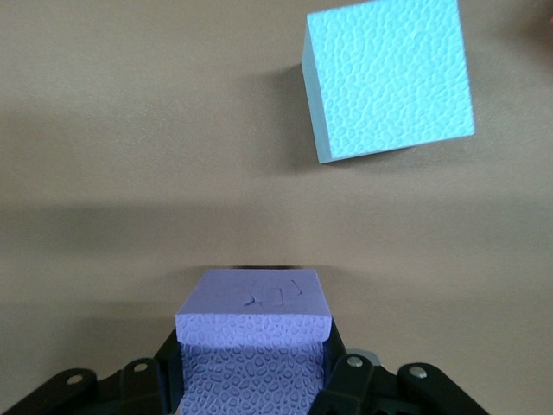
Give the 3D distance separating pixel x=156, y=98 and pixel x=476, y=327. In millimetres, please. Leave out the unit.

238

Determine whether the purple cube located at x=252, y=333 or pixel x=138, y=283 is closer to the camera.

purple cube located at x=252, y=333

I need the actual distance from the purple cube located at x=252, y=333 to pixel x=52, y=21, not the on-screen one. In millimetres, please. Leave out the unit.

209

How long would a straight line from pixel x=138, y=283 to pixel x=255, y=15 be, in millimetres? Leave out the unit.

174

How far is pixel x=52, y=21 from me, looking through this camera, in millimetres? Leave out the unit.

193

